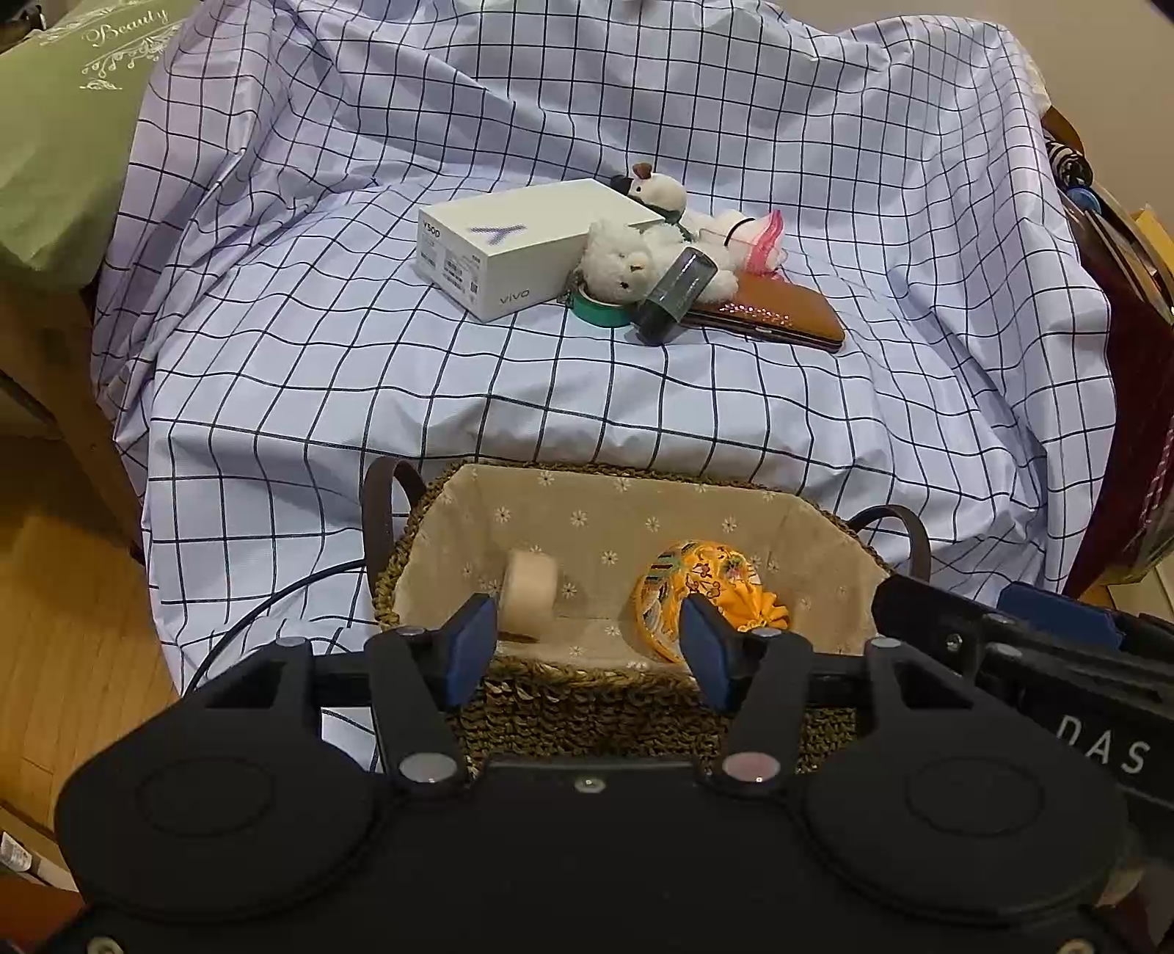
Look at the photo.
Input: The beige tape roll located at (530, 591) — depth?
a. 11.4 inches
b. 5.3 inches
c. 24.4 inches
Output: a
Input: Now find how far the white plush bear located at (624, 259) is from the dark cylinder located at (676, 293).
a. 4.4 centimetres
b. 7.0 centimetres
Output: a
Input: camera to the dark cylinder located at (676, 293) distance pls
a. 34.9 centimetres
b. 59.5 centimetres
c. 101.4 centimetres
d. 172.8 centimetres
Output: a
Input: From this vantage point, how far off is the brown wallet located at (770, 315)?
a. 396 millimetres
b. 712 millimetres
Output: a
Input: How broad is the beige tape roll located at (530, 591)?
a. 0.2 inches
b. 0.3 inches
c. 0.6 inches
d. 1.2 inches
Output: d
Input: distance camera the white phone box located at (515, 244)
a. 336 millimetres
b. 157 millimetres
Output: a
